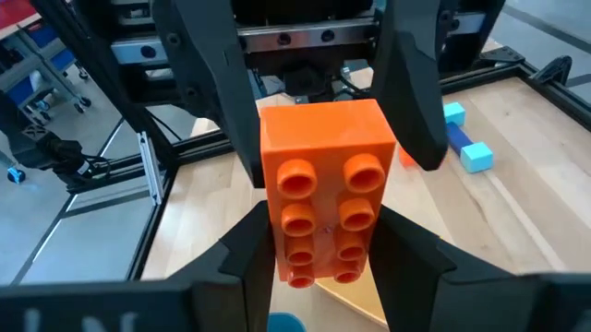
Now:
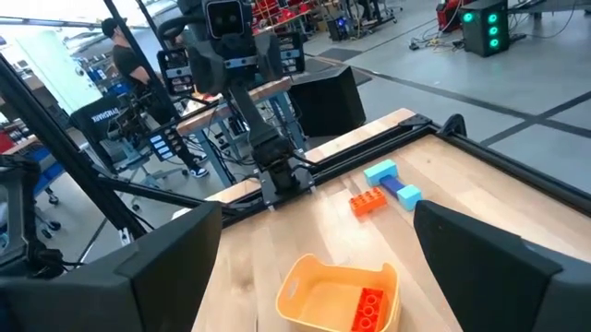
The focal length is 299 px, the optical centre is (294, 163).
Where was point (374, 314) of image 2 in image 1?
hidden
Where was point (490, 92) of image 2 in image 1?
[583, 22]
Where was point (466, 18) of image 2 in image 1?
out of view
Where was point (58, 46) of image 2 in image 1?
out of view
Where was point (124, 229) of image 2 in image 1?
[142, 132]
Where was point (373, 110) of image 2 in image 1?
hidden
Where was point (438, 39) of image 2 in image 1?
out of view
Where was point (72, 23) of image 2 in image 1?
out of view
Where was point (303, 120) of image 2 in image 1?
hidden
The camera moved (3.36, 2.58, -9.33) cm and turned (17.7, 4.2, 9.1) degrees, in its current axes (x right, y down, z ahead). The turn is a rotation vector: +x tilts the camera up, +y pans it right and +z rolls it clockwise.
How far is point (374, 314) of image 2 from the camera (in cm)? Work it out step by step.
Match in image 1: hidden, so can't triangulate
Depth by eye ≈ 35.9 cm
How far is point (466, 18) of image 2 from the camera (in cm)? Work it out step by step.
Match in image 1: out of view, so can't triangulate
Depth by eye ≈ 323.3 cm
